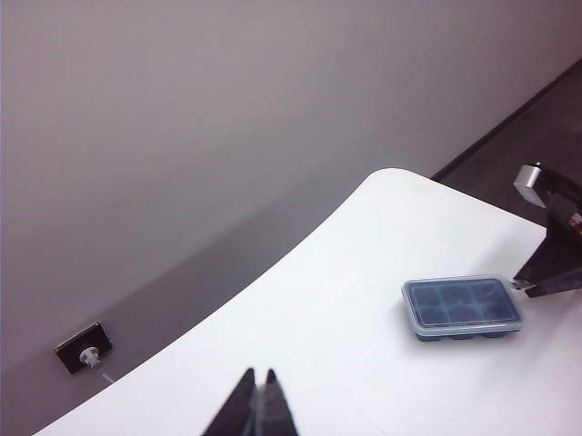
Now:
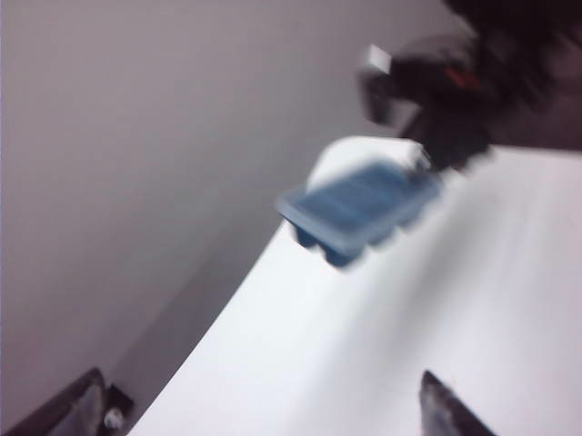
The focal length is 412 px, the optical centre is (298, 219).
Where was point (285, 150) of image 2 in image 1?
[325, 157]
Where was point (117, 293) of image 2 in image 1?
[131, 244]
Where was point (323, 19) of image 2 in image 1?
[401, 46]
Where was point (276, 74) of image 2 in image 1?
[341, 84]
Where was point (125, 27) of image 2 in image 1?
[220, 0]
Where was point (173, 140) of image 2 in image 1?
[228, 117]
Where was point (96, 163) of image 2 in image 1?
[153, 118]
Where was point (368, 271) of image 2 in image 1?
[383, 304]
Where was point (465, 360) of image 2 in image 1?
[454, 419]
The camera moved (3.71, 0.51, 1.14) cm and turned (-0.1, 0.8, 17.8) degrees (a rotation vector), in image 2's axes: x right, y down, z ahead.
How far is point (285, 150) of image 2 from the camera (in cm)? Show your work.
Same point in image 1: (325, 157)
Lens distortion: small
Without the rotation = (325, 157) rotated by (0.1, -0.8, -17.8) degrees = (299, 152)
Shift in x = 299 - 285 = 14 px
Pixels from centre = 299 - 298 = 1 px
Depth = (focal length * move right - pixels from centre * move ahead) / shift = (412 * 3.71 - 1 * 1.14) / 14 = (1528.52 - 1.14) / 14 = 1527.38 / 14 = 109.1 cm
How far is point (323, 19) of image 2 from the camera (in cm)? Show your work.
Same point in image 1: (401, 46)
Lens distortion: small
Without the rotation = (401, 46) rotated by (0.1, -0.8, -17.8) degrees = (337, 23)
Shift in x = 337 - 323 = 14 px
Pixels from centre = 337 - 298 = 39 px
Depth = (focal length * move right - pixels from centre * move ahead) / shift = (412 * 3.71 - 39 * 1.14) / 14 = (1528.52 - 44.46) / 14 = 1484.06 / 14 = 106.0 cm
